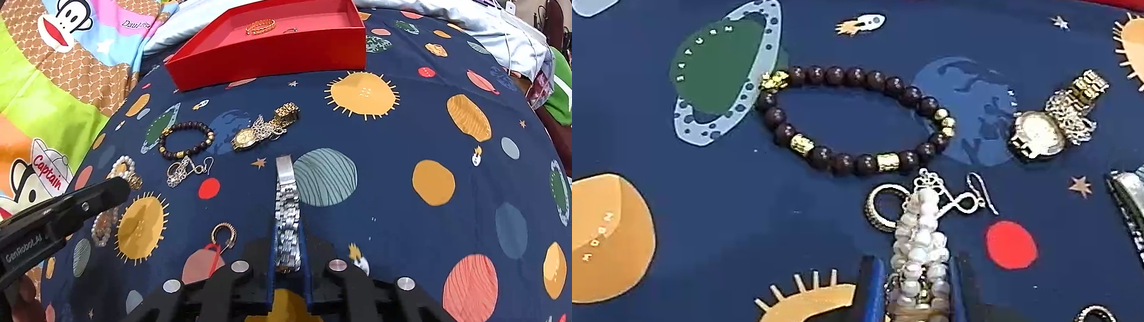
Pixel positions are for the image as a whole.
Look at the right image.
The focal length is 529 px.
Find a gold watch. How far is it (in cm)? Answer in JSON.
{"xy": [1052, 121], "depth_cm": 22.1}
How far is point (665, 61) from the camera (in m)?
0.195
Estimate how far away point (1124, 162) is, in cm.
22.5
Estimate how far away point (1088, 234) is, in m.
0.198
